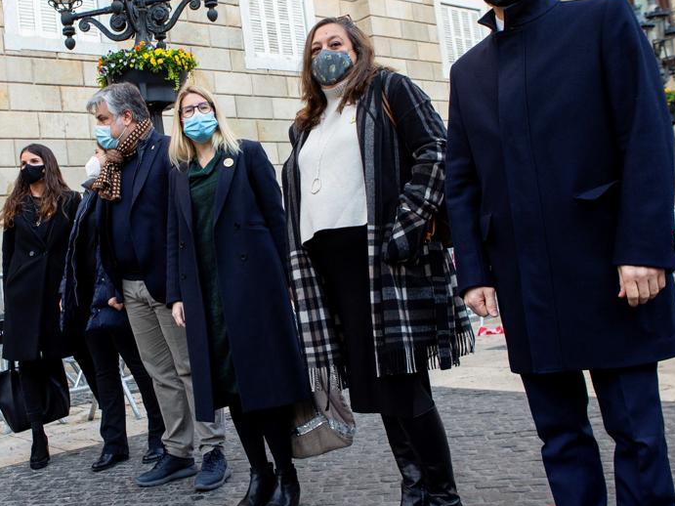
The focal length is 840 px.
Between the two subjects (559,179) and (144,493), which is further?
(144,493)

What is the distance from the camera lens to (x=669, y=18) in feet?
71.6

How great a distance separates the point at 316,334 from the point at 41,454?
8.55 ft

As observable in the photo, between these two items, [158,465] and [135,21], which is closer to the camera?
[158,465]

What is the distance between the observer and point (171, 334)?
434 centimetres

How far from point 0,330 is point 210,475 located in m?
2.54

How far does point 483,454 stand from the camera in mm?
4378

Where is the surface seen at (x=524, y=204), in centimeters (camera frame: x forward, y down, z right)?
(248, -14, 53)

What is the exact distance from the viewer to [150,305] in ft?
14.4

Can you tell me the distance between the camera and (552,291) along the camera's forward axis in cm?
245

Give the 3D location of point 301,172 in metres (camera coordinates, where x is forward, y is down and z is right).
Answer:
(3.37, -0.32, -0.15)

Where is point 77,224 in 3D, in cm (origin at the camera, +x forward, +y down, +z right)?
(477, -17, -151)

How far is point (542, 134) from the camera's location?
2455mm

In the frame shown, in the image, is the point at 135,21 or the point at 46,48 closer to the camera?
the point at 135,21

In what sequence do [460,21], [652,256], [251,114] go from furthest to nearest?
[460,21]
[251,114]
[652,256]

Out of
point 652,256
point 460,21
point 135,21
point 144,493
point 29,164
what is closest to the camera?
point 652,256

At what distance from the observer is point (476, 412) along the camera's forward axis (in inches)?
216

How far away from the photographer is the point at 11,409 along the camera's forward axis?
5.09 m

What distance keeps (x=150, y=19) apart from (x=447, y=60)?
9.33 metres

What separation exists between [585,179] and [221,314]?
6.32 ft

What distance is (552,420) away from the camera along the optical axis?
2545 mm

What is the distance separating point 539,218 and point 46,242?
3.58 meters

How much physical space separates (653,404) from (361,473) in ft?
6.85
